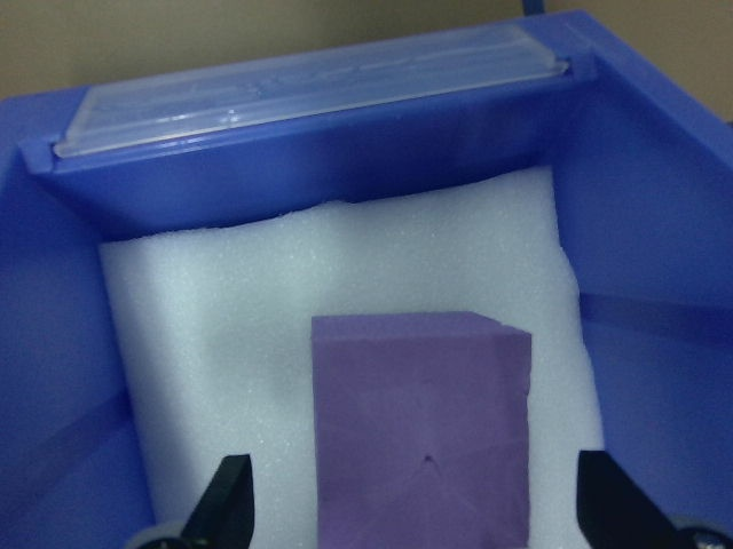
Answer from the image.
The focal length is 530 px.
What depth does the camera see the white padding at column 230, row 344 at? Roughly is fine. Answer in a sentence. From the viewpoint of this photo, the white padding at column 230, row 344 is 19 cm away.
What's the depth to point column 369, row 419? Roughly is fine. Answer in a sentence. From where the picture was taken, point column 369, row 419 is about 14 cm away.
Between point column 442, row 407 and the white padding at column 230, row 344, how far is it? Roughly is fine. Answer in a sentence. The straight-line distance between the white padding at column 230, row 344 and point column 442, row 407 is 9 cm.
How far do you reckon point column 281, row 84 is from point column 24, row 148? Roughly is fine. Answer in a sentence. A straight line from point column 281, row 84 to point column 24, row 148 would be 8 cm long.
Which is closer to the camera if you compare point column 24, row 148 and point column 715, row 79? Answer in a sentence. Comparing point column 24, row 148 and point column 715, row 79, the smaller distance from the camera belongs to point column 24, row 148.
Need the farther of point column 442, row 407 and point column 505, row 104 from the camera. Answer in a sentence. Of point column 442, row 407 and point column 505, row 104, the camera is farther from point column 505, row 104.
